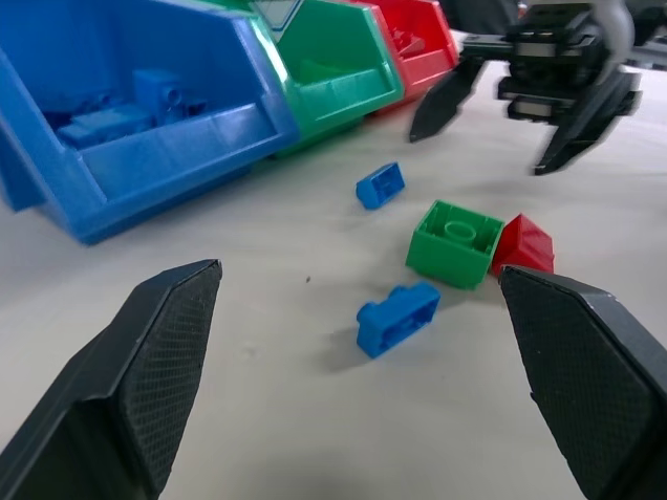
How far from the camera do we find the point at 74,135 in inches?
7.53

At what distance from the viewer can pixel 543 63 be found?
235mm

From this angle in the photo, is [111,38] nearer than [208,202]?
No

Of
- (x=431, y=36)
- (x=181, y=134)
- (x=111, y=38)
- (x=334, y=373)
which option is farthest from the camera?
(x=431, y=36)

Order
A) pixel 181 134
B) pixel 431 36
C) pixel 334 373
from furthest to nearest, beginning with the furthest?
pixel 431 36 > pixel 181 134 > pixel 334 373

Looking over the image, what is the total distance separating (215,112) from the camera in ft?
0.647

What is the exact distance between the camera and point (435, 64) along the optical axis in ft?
1.211

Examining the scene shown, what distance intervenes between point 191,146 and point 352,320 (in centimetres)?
10.5

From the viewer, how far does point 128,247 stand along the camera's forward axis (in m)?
0.186

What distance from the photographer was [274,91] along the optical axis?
21.8 cm

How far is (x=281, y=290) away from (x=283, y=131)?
92mm

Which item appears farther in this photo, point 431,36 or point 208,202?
point 431,36

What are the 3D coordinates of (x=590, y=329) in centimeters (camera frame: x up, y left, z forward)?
(-1.3, -4.3, 6.9)

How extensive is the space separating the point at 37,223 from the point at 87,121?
2.21 inches

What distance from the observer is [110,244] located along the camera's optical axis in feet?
0.612

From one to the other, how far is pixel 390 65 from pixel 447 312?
214 mm

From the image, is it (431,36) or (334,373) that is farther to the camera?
(431,36)

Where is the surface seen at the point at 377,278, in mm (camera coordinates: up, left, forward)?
(-13, -20, 187)

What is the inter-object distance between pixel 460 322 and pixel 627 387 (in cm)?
11.0

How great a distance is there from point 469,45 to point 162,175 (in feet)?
0.686

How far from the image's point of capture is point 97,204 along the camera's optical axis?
0.151 metres

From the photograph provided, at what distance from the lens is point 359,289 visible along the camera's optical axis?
180 millimetres

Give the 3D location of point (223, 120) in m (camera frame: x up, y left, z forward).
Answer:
(0.063, 0.053, 0.198)
